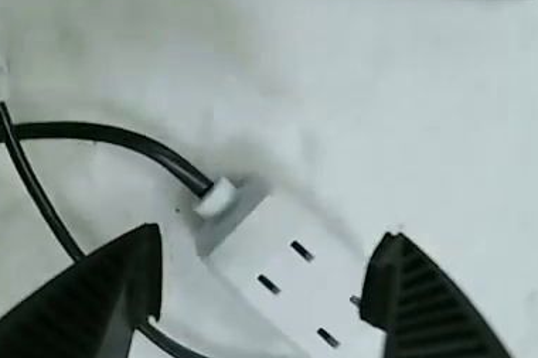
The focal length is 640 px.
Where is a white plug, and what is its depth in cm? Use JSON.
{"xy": [265, 244], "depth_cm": 16.9}
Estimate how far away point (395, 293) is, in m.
0.108
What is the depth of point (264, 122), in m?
0.173
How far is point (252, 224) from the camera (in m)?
0.168
